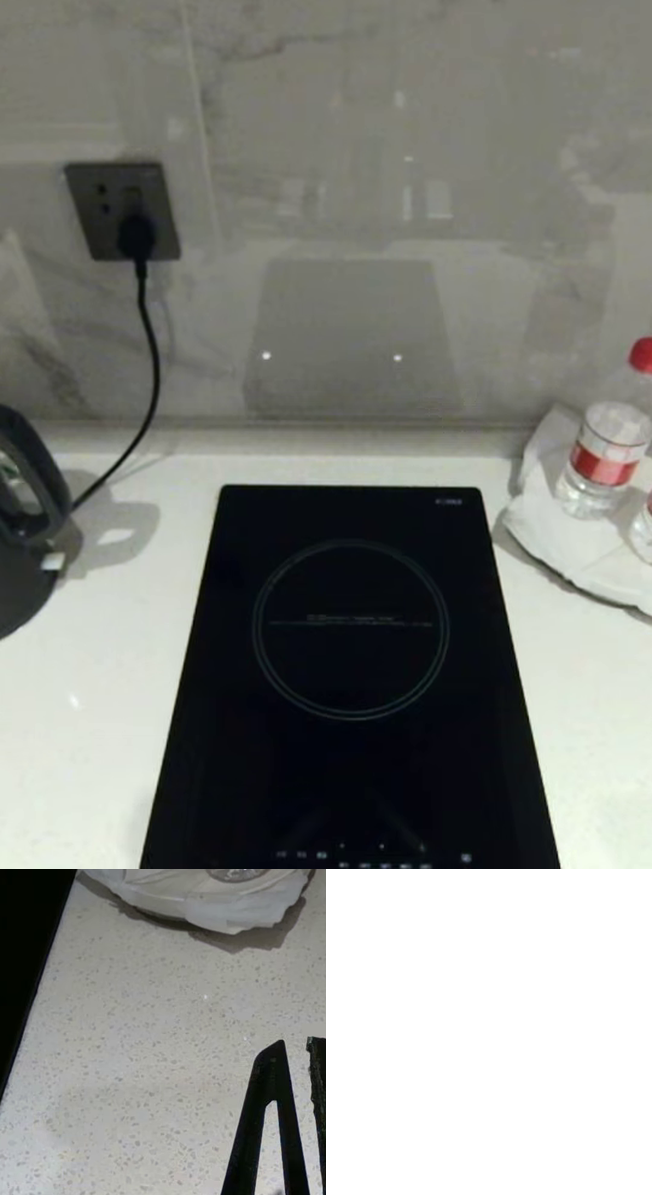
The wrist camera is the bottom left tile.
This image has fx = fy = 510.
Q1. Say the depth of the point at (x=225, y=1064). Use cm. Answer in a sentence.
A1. In camera coordinates, the point at (x=225, y=1064) has a depth of 37.0 cm.

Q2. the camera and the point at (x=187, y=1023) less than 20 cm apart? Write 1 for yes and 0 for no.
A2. 0

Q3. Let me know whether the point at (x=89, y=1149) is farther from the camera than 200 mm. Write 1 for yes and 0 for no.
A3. 1

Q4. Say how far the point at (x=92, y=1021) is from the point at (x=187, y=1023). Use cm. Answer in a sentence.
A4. distance from the point at (x=92, y=1021) to the point at (x=187, y=1023) is roughly 7.6 cm

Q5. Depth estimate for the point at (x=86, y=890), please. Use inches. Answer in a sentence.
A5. The z-distance from the camera to the point at (x=86, y=890) is 20.8 in.

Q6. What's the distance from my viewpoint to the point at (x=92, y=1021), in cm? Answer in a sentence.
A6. Along the camera's viewing axis, the point at (x=92, y=1021) is 42.0 cm out.

